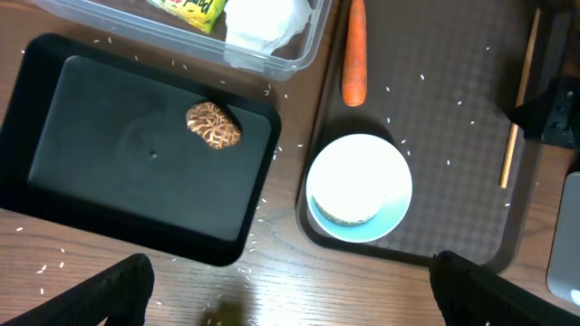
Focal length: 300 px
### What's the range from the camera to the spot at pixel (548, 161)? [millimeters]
Around 398 mm.

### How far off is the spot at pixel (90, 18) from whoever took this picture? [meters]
Around 0.301 m.

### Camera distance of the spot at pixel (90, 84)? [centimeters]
Around 33.6 cm.

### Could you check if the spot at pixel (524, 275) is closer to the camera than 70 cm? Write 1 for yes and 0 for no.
1

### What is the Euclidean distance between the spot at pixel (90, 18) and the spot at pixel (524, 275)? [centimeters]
Around 61.8 cm.

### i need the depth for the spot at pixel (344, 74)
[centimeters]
Around 34.1 cm.

